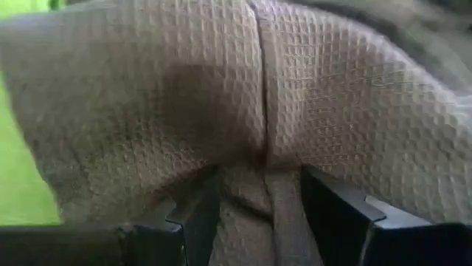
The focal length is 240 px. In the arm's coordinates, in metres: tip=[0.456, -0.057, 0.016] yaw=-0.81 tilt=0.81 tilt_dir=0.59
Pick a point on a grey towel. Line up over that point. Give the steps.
Grey towel: pixel (262, 158)
Where the gripper would land: (263, 174)
Error right in the picture ≈ -0.002 m
Error up in the picture ≈ 0.005 m
Picture right, in the arm's axes = (cos(yaw), sin(yaw)) = (cos(-0.81), sin(-0.81)) = (0.689, -0.724)
Picture up, in the arm's axes = (-sin(yaw), cos(yaw)) = (0.724, 0.689)
Move = error right * picture right + error up * picture up = -0.002 * (0.689, -0.724) + 0.005 * (0.724, 0.689) = (0.002, 0.005) m
Target = tip + move = (0.456, -0.057) + (0.002, 0.005) = (0.458, -0.052) m
Distance to move = sqrt(0.002^2 + 0.005^2) = 0.005 m
Lined up before the move (within 0.02 m)? 0.005 < 0.02, so yes
